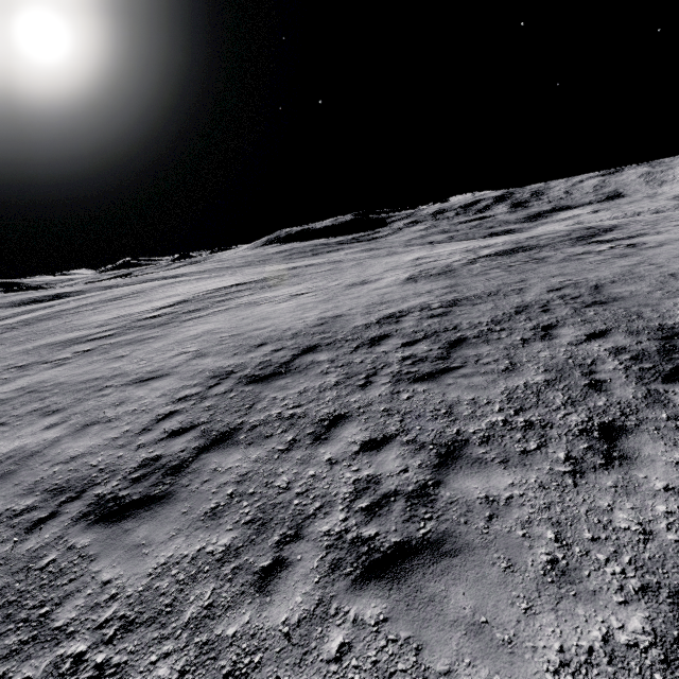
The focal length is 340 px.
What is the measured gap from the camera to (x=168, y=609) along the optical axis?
141 inches

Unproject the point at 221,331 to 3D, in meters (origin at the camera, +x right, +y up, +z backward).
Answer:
(-4.90, 0.33, -14.05)

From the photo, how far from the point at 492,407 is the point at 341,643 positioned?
407 cm

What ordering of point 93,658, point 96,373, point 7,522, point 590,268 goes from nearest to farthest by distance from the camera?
point 93,658
point 7,522
point 96,373
point 590,268

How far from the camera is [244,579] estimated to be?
3723 mm

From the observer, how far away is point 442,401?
20.3 ft

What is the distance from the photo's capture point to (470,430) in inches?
210

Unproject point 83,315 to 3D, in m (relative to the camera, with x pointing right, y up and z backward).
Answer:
(-22.25, 2.07, -29.48)

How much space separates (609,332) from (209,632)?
890 centimetres

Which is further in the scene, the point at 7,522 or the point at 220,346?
the point at 220,346

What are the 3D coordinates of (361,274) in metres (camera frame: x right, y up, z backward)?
(1.50, 4.51, -23.48)

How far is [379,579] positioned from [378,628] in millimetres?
432

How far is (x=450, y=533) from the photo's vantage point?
3.78 m

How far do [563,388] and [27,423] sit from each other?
12.5m

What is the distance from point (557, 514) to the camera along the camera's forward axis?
375 centimetres

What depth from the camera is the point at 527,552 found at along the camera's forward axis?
11.3ft

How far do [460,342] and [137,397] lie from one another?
8.60 meters

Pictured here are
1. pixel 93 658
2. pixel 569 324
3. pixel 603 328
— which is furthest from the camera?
pixel 569 324

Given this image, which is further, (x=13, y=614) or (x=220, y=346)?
(x=220, y=346)

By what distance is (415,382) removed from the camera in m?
7.03

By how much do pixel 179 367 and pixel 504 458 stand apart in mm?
9532

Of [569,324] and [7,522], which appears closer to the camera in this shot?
[7,522]

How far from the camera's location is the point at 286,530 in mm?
4211
